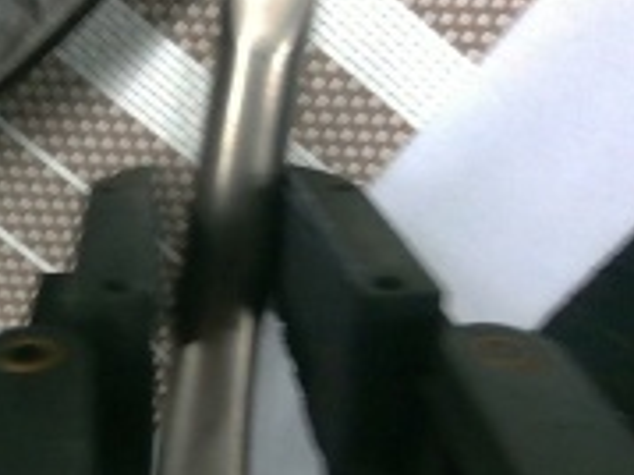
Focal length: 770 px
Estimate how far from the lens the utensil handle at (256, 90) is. 8.8 cm
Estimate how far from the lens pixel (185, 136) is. 9.4 cm
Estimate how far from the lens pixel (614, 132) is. 11.4 cm
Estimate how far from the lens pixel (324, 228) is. 8.0 cm
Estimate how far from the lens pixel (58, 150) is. 10.1 cm
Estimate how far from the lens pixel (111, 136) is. 10.1 cm
